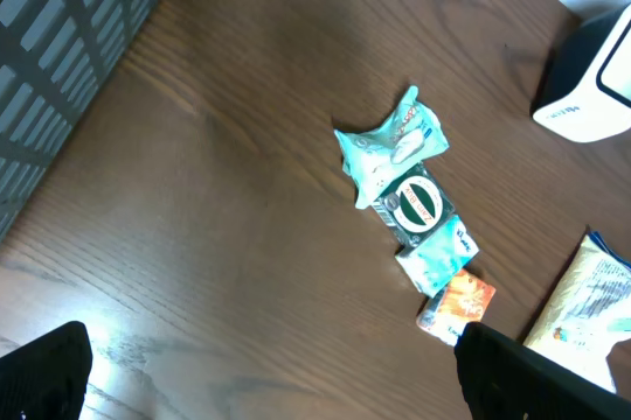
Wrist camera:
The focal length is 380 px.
How far apart are the jaw tips and the round label at pixel (x=422, y=204)? Report lengths in m.
0.322
left or right to line up w/ the teal packet at pixel (x=382, y=151)?
right
Along the tool's pointing axis, how far past the tip is the teal packet at pixel (x=382, y=151)? Report lengths in m.
0.274
